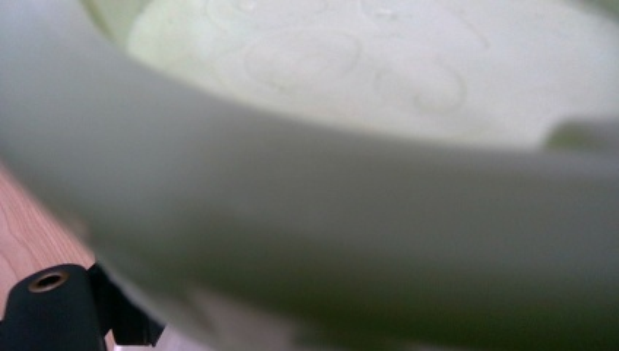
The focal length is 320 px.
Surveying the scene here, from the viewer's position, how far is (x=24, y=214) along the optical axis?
0.813ft

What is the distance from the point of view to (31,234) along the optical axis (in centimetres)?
23.7

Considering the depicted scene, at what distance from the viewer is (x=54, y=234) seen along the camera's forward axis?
9.32 inches

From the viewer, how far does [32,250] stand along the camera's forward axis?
0.751ft

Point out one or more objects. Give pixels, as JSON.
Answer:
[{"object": "pale green curved wall", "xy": [307, 220]}]

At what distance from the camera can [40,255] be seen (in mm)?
227

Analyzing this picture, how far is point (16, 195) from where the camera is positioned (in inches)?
10.18
